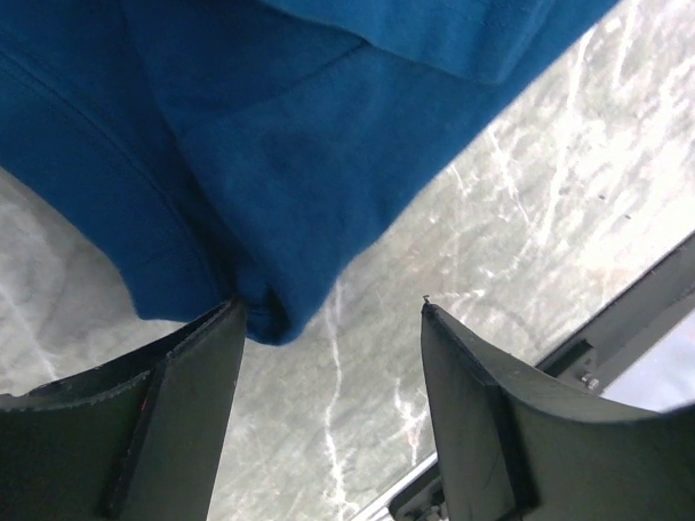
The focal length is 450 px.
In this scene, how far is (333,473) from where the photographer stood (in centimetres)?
26.6

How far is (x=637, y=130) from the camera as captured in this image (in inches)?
9.57

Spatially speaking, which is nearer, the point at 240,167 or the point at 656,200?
the point at 240,167

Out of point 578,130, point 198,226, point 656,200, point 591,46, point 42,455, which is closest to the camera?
point 42,455

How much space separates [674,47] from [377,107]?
0.602 ft

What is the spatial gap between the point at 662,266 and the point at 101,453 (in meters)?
0.405

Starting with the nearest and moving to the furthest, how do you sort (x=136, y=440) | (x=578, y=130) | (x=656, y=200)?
1. (x=136, y=440)
2. (x=578, y=130)
3. (x=656, y=200)

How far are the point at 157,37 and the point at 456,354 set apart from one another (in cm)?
10.6

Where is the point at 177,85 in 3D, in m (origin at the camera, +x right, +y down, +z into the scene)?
(-0.045, -0.047, 0.118)

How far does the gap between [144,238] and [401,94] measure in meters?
0.093

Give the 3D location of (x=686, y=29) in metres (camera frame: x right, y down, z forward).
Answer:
(0.169, -0.115, 0.219)

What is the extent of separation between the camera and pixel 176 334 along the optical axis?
0.361 feet

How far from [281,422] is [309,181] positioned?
0.430ft

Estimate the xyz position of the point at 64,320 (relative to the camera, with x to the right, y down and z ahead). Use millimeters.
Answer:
(-89, 19, 141)

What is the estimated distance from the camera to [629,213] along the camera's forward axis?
286 mm

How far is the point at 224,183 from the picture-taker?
127mm

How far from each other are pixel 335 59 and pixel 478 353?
92 mm

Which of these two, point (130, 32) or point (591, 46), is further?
point (591, 46)

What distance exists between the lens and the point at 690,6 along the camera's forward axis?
212 millimetres

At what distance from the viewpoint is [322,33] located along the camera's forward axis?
126 millimetres

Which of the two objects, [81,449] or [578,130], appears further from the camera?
[578,130]

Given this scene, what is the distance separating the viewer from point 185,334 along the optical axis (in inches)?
4.36

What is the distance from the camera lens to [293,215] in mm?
141
